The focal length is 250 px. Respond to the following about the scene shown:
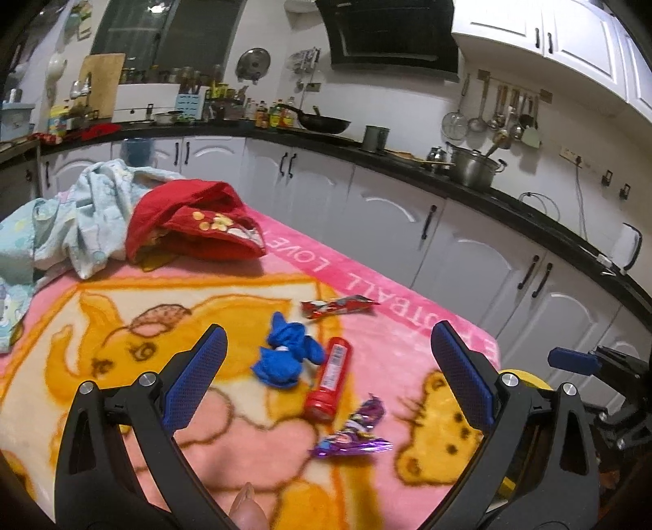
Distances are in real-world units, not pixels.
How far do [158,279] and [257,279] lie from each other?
0.152 metres

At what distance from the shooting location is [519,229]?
1.958 feet

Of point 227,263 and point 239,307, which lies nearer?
point 239,307

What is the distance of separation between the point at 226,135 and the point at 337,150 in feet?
2.475

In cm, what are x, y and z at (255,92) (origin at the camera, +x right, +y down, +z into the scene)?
(-59.0, -138.9, 169.8)

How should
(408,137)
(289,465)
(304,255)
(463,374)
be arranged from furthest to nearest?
(408,137) > (304,255) > (289,465) > (463,374)

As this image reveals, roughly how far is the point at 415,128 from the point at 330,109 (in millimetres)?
669

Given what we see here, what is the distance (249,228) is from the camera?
1.245 feet

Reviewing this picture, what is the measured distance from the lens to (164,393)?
0.201ft

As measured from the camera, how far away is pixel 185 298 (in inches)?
11.34

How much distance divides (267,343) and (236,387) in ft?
0.191

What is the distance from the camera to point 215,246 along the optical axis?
1.163 feet

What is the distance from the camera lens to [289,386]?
0.221 metres

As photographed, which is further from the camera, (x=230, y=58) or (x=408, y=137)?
(x=230, y=58)

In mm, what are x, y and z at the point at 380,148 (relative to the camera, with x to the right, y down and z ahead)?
(287, -582, 1207)

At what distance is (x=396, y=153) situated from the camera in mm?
939

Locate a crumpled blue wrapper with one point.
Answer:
(285, 356)

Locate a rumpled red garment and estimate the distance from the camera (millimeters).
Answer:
(196, 222), 311 millimeters

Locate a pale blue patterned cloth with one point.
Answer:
(78, 220)

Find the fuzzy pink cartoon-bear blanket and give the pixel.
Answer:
[367,481]

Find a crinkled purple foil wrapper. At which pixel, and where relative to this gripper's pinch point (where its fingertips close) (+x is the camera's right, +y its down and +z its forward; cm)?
(353, 433), offset (2.3, 10.9, 4.0)

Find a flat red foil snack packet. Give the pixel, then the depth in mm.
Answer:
[338,306], 332 mm

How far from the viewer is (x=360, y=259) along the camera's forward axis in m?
1.049
